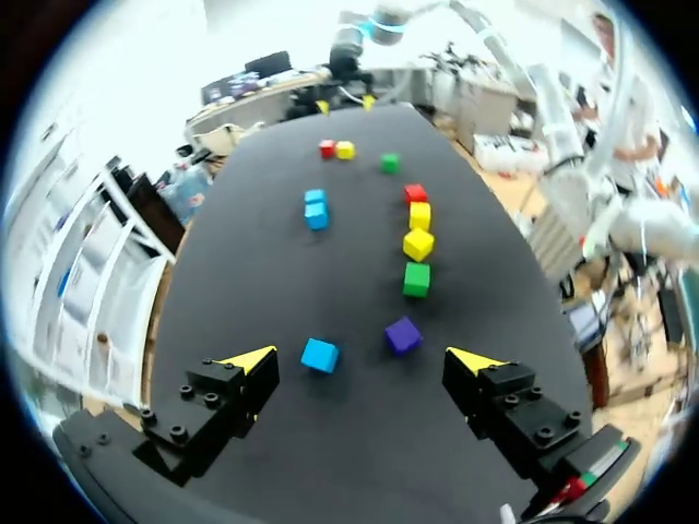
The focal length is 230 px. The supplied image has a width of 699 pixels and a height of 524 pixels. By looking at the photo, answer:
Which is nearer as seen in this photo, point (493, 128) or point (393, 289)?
point (393, 289)

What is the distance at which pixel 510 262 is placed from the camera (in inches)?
11.99

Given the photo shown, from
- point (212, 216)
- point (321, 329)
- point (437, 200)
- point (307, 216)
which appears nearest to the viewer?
point (321, 329)

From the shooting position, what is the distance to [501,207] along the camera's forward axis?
1.221 ft

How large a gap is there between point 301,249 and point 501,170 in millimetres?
2089

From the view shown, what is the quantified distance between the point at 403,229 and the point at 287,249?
0.620ft

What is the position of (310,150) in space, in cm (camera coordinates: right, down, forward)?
(-13.4, -31.7, 55.7)

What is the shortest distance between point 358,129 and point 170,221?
179.0 cm

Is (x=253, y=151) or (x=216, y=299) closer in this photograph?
(x=216, y=299)

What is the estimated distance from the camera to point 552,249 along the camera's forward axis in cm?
50.9

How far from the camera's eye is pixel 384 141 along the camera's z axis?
548mm

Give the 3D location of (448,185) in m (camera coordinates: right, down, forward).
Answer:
(0.177, -0.165, 0.419)

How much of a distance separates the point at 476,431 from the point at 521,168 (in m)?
2.421

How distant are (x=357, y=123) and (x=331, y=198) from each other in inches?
15.72

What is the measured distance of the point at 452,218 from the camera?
0.364m

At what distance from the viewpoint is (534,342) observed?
0.231m

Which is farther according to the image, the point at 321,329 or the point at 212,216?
the point at 212,216

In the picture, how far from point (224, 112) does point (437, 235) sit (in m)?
3.459

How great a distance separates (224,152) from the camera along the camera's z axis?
1656 mm

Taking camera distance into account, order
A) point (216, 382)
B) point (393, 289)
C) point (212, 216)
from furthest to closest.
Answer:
point (212, 216) → point (393, 289) → point (216, 382)

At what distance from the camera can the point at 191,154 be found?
159.9 centimetres

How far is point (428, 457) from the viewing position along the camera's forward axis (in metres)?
0.177

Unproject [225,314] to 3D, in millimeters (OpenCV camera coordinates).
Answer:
(-205, 73, 301)
